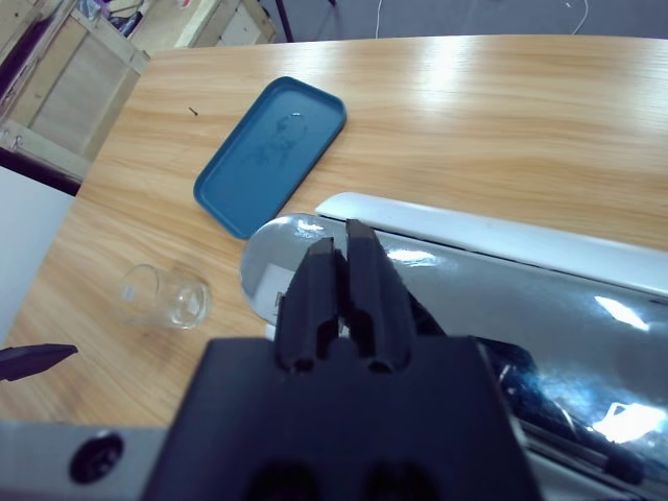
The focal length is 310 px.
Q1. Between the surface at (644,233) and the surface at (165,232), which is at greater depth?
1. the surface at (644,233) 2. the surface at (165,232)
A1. 2

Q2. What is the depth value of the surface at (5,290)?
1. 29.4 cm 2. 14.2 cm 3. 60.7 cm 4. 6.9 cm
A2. 3

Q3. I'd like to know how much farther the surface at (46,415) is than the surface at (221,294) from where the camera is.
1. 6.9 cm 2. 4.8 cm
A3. 1

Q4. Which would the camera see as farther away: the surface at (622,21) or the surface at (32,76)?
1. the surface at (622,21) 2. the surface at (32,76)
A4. 1

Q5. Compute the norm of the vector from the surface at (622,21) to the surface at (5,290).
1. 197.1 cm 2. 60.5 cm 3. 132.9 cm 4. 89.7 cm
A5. 1

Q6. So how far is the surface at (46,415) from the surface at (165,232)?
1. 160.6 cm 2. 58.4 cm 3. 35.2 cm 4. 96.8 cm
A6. 3

